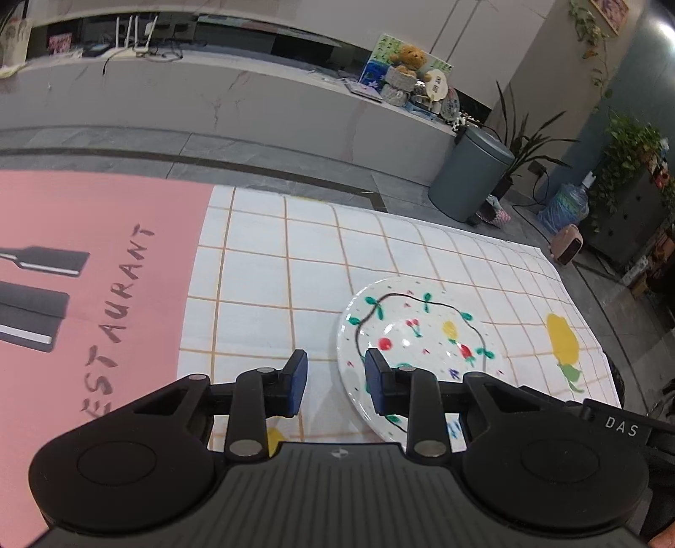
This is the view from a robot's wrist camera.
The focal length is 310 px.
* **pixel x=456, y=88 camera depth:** 127.5 centimeters
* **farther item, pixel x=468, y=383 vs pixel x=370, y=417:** pixel x=370, y=417
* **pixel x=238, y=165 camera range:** 101.2 centimeters
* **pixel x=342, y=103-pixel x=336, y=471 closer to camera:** pixel x=336, y=471
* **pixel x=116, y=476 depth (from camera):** 4.1 centimeters
